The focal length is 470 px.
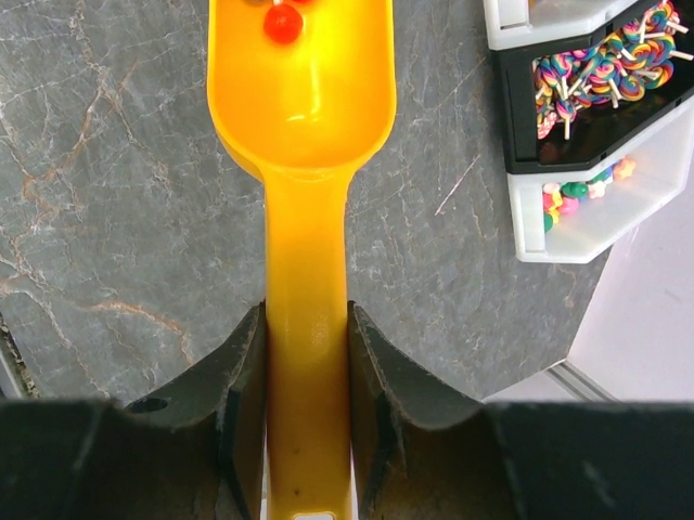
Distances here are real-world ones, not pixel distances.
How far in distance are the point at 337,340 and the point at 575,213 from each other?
0.481 m

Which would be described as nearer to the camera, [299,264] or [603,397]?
[299,264]

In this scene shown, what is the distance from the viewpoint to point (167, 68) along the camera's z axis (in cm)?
27.9

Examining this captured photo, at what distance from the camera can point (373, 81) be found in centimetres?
15.5

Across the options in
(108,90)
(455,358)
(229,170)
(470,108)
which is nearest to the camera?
(108,90)

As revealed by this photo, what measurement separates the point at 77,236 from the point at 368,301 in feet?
0.900

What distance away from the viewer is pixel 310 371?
12.2 cm

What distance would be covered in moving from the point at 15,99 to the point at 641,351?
797mm

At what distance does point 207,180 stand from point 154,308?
111 millimetres

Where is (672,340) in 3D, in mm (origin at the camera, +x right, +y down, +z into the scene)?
(443, 110, 667)

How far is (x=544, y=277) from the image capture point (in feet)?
2.054

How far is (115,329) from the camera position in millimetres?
348

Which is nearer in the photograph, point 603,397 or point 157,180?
point 157,180

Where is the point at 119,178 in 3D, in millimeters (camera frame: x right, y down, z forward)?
(-149, -53, 296)

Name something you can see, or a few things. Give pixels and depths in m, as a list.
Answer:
- yellow scoop (301, 99): 0.163 m

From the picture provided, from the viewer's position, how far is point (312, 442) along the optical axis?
120 mm

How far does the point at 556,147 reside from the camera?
44.0 cm

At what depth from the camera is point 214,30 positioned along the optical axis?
14.8 centimetres
